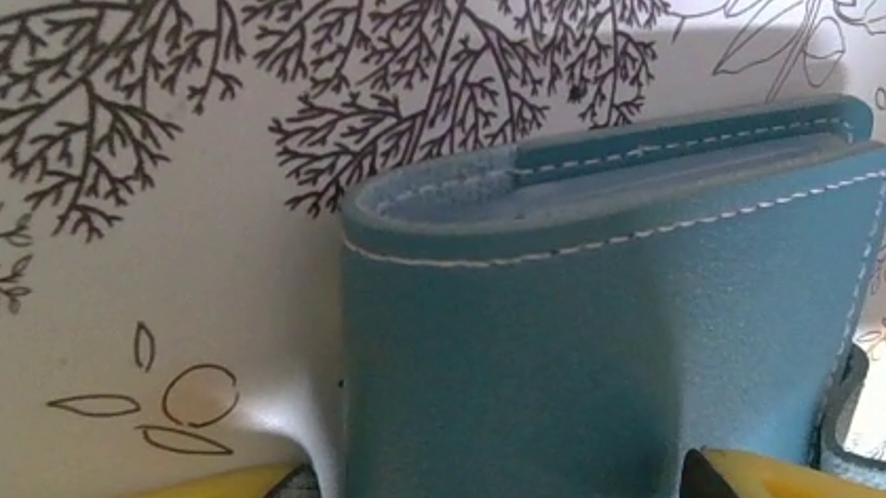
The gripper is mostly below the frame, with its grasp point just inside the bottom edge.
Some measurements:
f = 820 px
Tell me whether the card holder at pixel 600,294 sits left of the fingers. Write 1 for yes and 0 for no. 0
